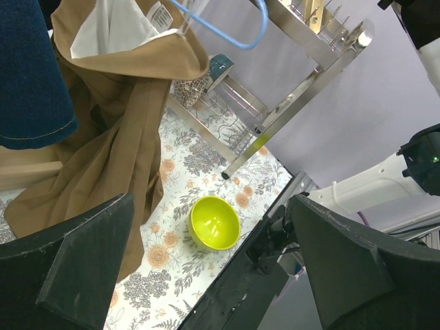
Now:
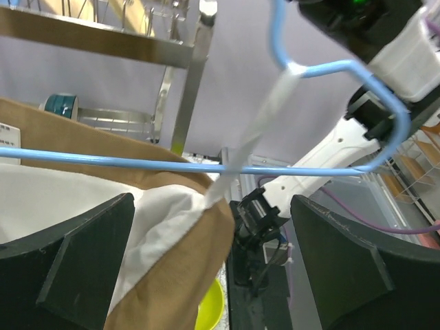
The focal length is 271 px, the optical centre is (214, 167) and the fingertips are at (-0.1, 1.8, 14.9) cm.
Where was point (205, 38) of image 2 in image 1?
[349, 57]
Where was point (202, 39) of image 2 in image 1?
[347, 56]
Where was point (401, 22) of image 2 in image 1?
out of view
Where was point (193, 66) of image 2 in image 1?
[327, 72]
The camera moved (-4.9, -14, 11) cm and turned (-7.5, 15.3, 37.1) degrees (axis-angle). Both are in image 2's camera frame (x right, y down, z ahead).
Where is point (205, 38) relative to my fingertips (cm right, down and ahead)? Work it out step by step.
Same point in image 1: (349, 57)
Lens distortion: small
Corrected for the turn = (349, 57) rotated by (7.5, -15.3, -37.1) degrees = (175, -17)
Disparity in y = -17 - 38 = -55 px
Pixels from centre = -17 - 167 = -184 px
Depth = (focal length · move down - pixels from centre · move ahead) / disparity = (271 · (-14) - (-184) · 11) / (-55) = (-3794 - (-2024)) / (-55) = -1770 / (-55) = 32.2 cm
Right of the camera = (x - centre x) · depth / focal length = (205 - 214) · 32.2 / 271 = -1.1 cm
Down from the camera = (y - centre y) · depth / focal length = (38 - 167) · 32.2 / 271 = -15.3 cm
From the fingertips = (right, down, depth) - fingertips = (-1.1, -15.3, 32.2) - (-0.1, 1.8, 14.9) = (-1.0, -17.1, 17.3) cm
Would closing now pinch that exact spot? no
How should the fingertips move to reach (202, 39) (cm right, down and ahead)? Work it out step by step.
Same point in image 1: (347, 56)
Lens distortion: small
Corrected for the turn = (347, 56) rotated by (7.5, -15.3, -37.1) degrees = (173, -17)
Disparity in y = -17 - 39 = -56 px
Pixels from centre = -17 - 167 = -184 px
Depth = (focal length · move down - pixels from centre · move ahead) / disparity = (271 · (-14) - (-184) · 11) / (-56) = (-3794 - (-2024)) / (-56) = -1770 / (-56) = 31.6 cm
Right of the camera ≈ -1.4 cm
Down from the camera ≈ -15.1 cm
From the fingertips = (right, down, depth) - fingertips = (-1.4, -15.1, 31.6) - (-0.1, 1.8, 14.9) = (-1.3, -16.9, 16.7) cm
Would closing now pinch that exact spot? no
